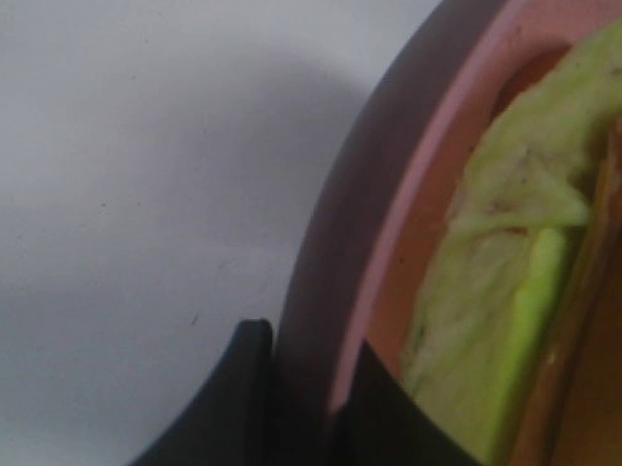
| spatial distance the spot at pixel (333,239) to the plate at (330,303) | 1.0 centimetres |
| the spot at pixel (333,239) camera distance | 9.3 centimetres |
| the plate at (330,303) observed depth | 8.9 centimetres |
| camera range to the sandwich at (518,315) | 13.0 centimetres |
| camera-to-spot at pixel (497,338) distance | 13.0 centimetres |
| range the sandwich at (518,315) to the spot at pixel (141,110) | 17.5 centimetres |
| distance the spot at pixel (354,271) to the spot at pixel (361,86) | 24.2 centimetres |
